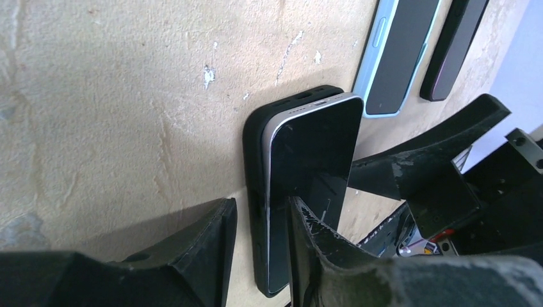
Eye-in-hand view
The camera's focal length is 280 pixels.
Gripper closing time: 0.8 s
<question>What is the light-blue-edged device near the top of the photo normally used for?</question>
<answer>Making calls and using apps</answer>
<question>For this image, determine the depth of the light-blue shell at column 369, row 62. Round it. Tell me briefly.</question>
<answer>The depth is 0.18 m.</answer>
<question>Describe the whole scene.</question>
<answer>A dark phone-shaped item with a silver rim sits on a worn beige surface, tilted against a black case-like piece. Black gripper fingers reach in from the bottom edge, and another black mechanical part is at the right. Near the top lie a light-blue-edged phone and another slim dark item.</answer>
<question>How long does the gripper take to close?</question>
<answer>0.8 s</answer>
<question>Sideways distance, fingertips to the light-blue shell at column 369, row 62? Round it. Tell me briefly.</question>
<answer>0.07 m right, more or less.</answer>
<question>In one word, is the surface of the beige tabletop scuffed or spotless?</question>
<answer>Scuffed</answer>
